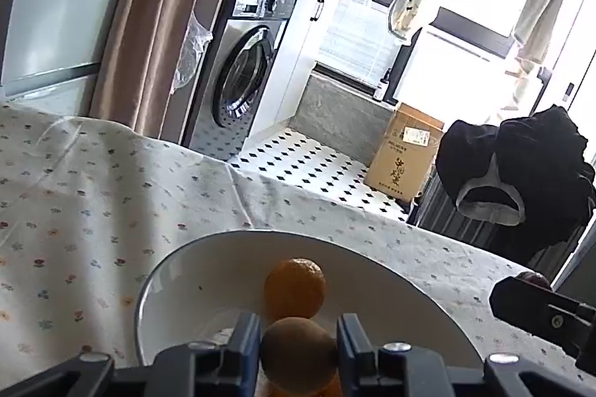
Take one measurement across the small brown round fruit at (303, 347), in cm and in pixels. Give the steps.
Real size ≈ 2.1 cm
Endpoints: (275, 384), (320, 327)
Apparent size = √((320 − 275)² + (384 − 327)²) = 73 px
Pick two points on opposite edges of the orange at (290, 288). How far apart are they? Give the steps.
Real size ≈ 3.7 cm
Endpoints: (263, 289), (325, 287)
Apparent size = √((325 − 263)² + (289 − 287)²) = 62 px
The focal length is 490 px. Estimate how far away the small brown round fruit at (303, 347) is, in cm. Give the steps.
Depth = focal length × real size / apparent size = 490 × 2.1 / 73 = 14.1 cm
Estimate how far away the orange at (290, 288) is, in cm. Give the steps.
Depth = focal length × real size / apparent size = 490 × 3.7 / 62 = 29.2 cm
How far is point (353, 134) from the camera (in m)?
2.740
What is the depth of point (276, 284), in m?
0.289
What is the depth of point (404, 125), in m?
2.397
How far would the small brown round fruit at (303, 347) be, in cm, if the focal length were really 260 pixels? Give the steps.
Depth = focal length × real size / apparent size = 260 × 2.1 / 73 = 7.5 cm
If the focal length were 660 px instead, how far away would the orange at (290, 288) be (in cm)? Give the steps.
Depth = focal length × real size / apparent size = 660 × 3.7 / 62 = 39.4 cm
